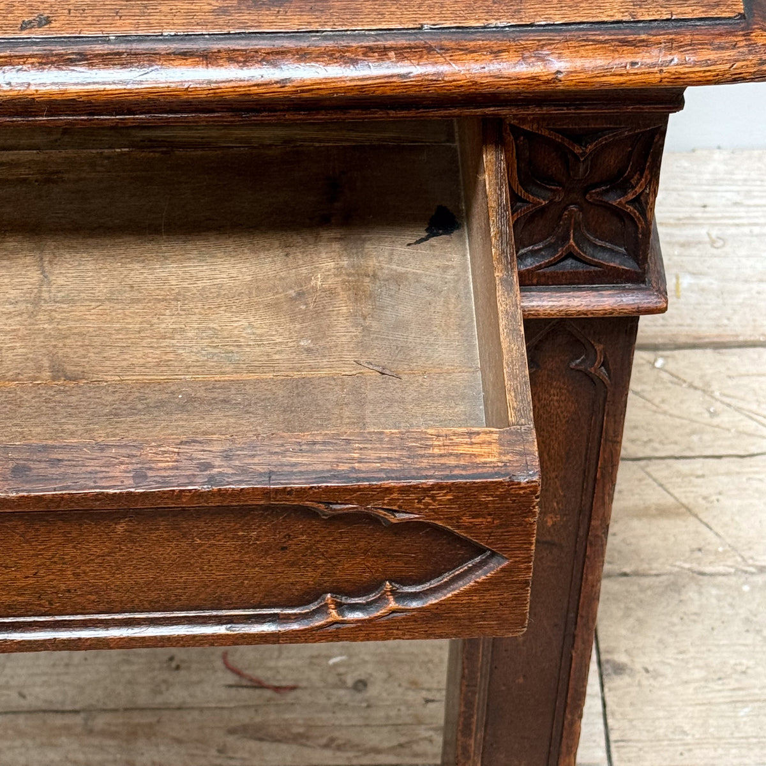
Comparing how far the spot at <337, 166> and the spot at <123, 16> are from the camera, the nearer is the spot at <123, 16>.
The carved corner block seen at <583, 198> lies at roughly 0.995 m from the camera.
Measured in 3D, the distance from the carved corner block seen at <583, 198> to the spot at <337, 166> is 0.200 m.
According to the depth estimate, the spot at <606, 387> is 1.095 m from the camera.
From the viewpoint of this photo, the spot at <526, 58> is 0.896 m away.
